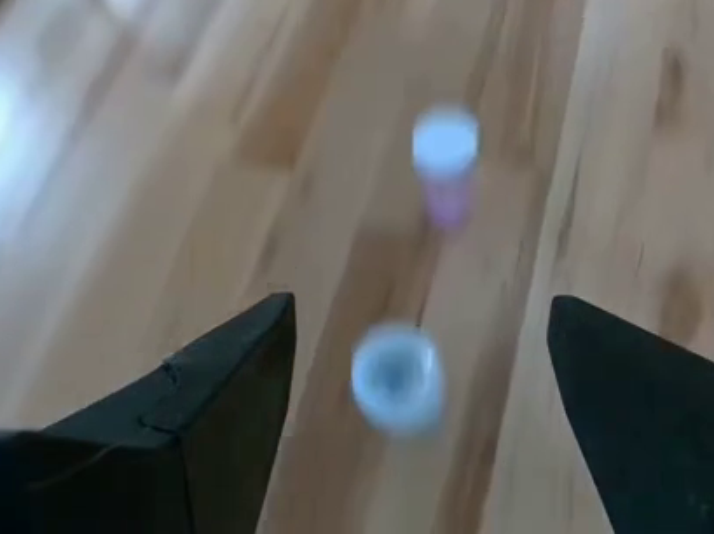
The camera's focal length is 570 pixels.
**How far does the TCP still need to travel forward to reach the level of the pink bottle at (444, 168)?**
Around 12.0 centimeters.

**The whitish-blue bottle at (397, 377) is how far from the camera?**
Around 19.2 centimeters.

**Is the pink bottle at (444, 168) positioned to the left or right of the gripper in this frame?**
Right.

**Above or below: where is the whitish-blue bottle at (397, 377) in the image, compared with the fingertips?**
Below.

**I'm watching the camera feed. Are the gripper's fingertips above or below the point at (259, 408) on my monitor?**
Above.

